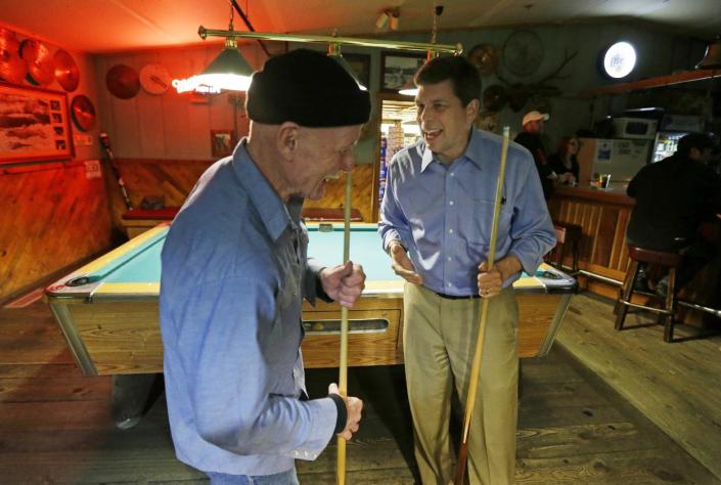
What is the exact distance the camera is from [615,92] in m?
6.14

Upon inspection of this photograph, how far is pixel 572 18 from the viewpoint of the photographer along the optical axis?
612 cm

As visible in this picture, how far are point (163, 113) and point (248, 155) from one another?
5.90 m

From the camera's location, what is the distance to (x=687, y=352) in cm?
336

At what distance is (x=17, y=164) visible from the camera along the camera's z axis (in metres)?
4.18

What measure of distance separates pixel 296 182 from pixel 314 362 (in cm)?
141

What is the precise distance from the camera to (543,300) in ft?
6.84

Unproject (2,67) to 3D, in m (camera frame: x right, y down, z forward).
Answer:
(-3.42, -1.67, 3.85)

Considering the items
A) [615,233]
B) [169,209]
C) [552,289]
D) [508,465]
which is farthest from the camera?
[169,209]

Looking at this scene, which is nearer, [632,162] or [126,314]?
[126,314]

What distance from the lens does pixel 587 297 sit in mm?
4578

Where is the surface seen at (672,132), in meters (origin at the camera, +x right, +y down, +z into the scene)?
(5.19, -1.83, 6.71)

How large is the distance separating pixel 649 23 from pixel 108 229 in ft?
29.3

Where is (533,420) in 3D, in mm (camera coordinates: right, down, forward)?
(1069, 1097, 2496)

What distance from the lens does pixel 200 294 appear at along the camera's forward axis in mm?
720

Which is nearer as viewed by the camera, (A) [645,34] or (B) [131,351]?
(B) [131,351]

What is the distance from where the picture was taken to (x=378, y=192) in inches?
242

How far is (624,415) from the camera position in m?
2.55

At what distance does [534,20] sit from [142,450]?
6.99 meters

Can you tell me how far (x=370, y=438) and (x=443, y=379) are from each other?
816mm

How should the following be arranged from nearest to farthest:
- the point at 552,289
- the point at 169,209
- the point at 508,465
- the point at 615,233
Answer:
1. the point at 508,465
2. the point at 552,289
3. the point at 615,233
4. the point at 169,209

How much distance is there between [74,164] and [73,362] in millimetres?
3219

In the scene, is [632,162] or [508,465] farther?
[632,162]
